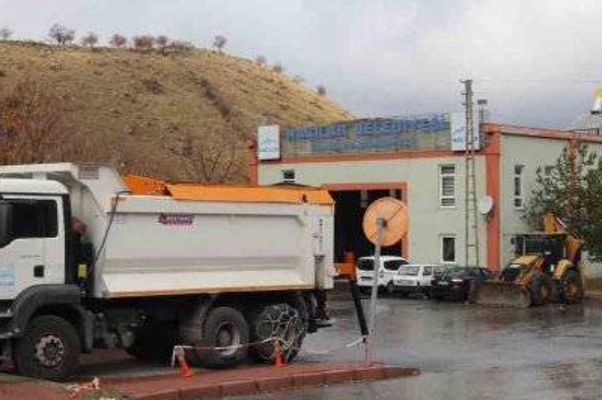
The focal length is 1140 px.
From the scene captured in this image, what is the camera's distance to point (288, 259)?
19.6 meters

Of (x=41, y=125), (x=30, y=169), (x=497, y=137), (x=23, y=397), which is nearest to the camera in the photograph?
(x=23, y=397)

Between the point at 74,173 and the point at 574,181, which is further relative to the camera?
the point at 574,181

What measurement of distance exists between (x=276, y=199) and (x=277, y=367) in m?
2.88

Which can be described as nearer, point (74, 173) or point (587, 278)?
point (74, 173)

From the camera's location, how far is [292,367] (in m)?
18.5

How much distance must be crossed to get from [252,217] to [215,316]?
1.79 metres

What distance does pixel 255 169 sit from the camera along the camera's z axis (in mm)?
59009

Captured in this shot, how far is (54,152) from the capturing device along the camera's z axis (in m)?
41.6

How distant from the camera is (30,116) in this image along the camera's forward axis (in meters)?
40.6

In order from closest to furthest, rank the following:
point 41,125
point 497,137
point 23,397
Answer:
point 23,397, point 41,125, point 497,137

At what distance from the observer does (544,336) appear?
98.6 feet

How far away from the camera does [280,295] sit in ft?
64.3

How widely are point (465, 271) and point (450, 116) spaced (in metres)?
9.61

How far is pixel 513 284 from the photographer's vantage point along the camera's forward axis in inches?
1679

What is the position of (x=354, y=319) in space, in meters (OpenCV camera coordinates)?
(1.55, 3.51, 33.64)

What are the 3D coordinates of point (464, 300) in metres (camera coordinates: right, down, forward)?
(6.33, 3.91, 45.14)

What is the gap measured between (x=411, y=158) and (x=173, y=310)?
36643 millimetres

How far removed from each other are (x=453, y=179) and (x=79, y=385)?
3921cm

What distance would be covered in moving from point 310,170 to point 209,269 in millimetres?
38749

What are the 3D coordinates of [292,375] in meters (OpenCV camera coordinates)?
(-0.13, 2.65, 17.26)

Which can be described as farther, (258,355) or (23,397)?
(258,355)

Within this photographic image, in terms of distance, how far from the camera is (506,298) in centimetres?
4274
